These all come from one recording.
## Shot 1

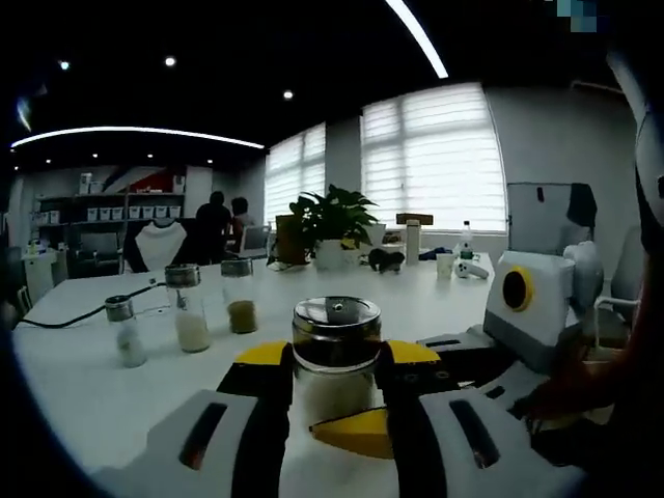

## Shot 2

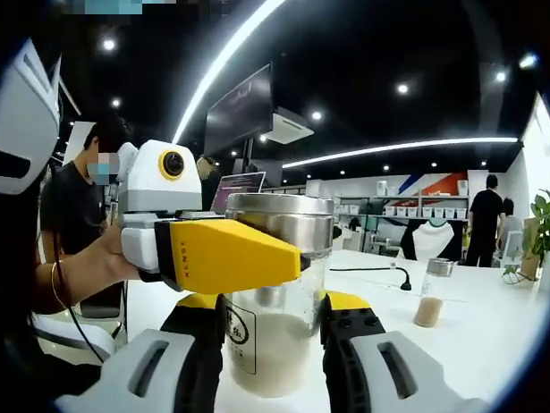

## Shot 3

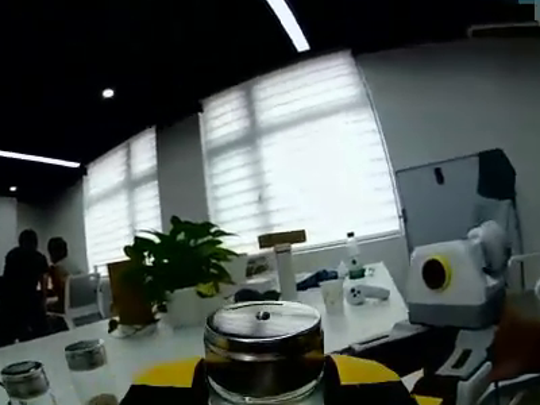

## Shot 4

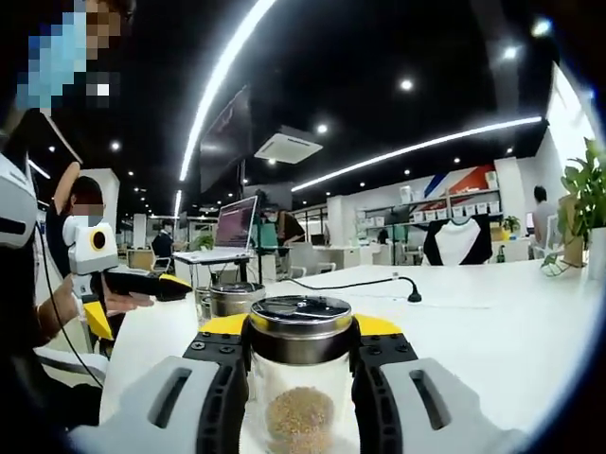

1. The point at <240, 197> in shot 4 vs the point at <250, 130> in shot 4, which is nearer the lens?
the point at <250, 130> in shot 4
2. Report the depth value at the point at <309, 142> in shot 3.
~2.46 m
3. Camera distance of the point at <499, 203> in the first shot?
~1.68 m
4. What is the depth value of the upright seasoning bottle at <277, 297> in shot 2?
~0.07 m
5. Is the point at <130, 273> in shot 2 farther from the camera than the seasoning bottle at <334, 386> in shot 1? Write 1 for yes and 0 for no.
1
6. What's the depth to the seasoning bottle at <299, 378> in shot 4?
~0.08 m
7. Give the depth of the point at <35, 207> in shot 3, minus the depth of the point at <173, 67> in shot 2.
1.84 m
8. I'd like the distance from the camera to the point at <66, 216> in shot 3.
~3.84 m
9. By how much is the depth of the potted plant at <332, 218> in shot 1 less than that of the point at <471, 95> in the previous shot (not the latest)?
0.90 m
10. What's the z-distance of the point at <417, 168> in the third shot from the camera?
~1.85 m
